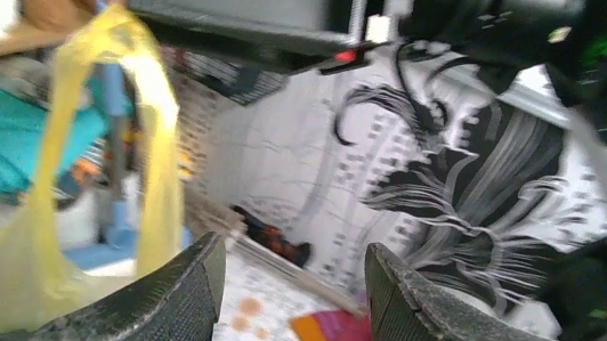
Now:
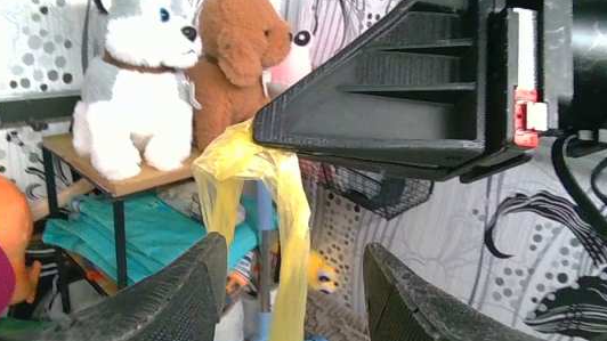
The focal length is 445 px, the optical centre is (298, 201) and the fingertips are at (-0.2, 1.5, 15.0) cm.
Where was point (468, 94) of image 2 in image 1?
out of view
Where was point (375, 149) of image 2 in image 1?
[256, 33]
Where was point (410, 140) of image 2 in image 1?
[289, 27]
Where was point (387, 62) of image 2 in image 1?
out of view
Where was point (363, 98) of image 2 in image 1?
out of view
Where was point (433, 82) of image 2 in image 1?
out of view
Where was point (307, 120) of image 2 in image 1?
out of view
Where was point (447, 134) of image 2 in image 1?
[325, 24]
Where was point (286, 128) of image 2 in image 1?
out of view
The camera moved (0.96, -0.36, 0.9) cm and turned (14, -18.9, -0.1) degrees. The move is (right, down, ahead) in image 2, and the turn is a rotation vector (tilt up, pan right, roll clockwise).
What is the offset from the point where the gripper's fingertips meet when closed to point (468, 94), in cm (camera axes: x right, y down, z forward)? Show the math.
Same point in image 1: out of view, so can't triangulate
Depth by eye ≈ 16.2 cm
Right of the camera = (x - centre x) * depth / focal length = (468 - 298) * 16.2 / 445 = 6.2 cm
Down from the camera = (y - centre y) * depth / focal length = (94 - 201) * 16.2 / 445 = -3.9 cm
Offset = (right, down, depth) - fingertips = (6.2, -3.9, 16.2) - (-0.2, 1.5, 15.0) = (6.4, -5.4, 1.2) cm
Between the fingers? no
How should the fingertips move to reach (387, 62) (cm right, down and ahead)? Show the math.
Same point in image 1: out of view, so can't triangulate
Depth by eye ≈ 16.3 cm
Right of the camera = (x - centre x) * depth / focal length = (387 - 298) * 16.3 / 445 = 3.3 cm
Down from the camera = (y - centre y) * depth / focal length = (62 - 201) * 16.3 / 445 = -5.1 cm
Offset = (right, down, depth) - fingertips = (3.3, -5.1, 16.3) - (-0.2, 1.5, 15.0) = (3.5, -6.6, 1.3) cm
Between the fingers? no
